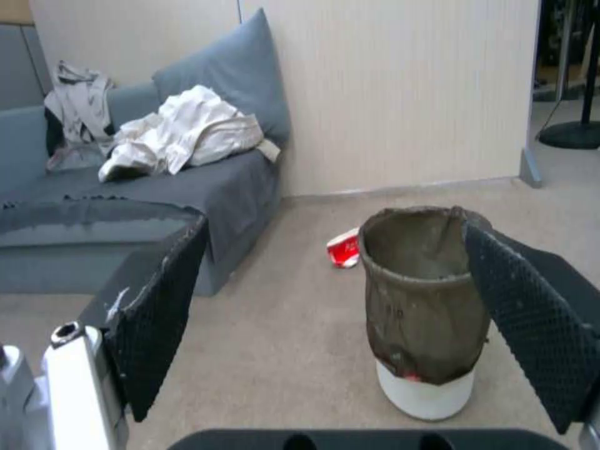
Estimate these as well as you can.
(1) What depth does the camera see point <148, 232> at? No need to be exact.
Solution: About 103 centimeters.
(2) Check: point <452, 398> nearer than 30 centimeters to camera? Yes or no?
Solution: No
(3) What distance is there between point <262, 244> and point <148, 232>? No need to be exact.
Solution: The distance is about 46 centimeters.
